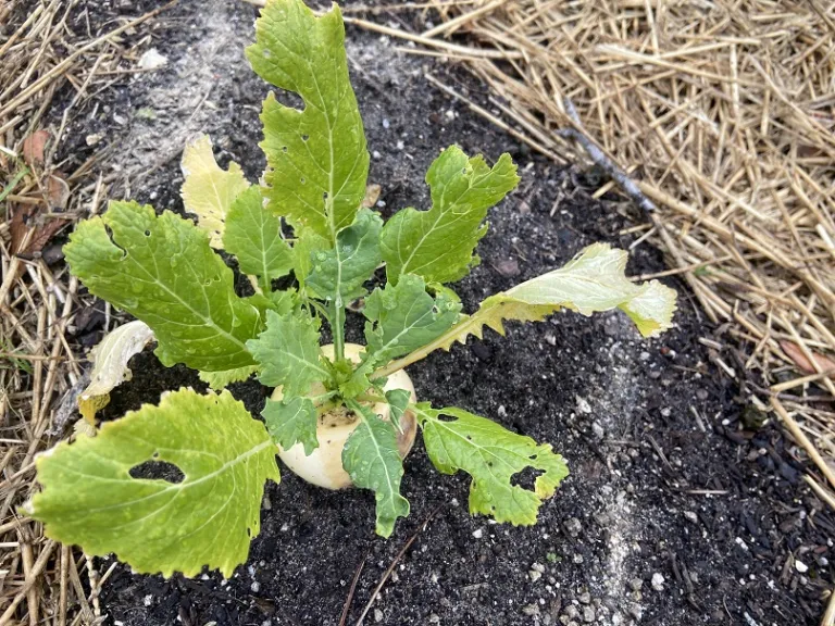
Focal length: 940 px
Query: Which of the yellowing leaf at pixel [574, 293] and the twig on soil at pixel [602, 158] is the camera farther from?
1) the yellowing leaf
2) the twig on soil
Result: 2) the twig on soil
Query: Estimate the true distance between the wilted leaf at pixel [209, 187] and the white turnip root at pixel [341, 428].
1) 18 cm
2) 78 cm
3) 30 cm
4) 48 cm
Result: 1) 18 cm
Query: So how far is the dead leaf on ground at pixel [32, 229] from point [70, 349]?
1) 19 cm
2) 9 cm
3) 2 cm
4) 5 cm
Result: 2) 9 cm
